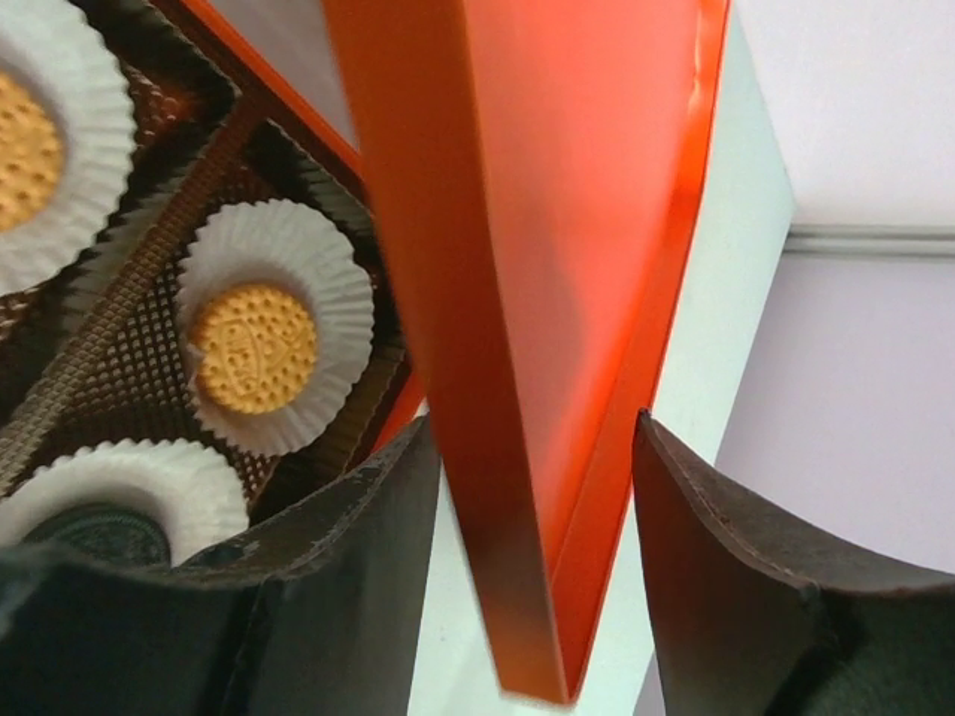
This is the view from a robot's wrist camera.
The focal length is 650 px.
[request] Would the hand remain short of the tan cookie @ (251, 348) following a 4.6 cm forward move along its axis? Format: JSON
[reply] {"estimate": true}
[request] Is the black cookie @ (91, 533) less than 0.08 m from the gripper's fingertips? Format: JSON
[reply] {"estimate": false}
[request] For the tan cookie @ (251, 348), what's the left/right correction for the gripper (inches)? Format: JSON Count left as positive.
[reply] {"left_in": 4.2}
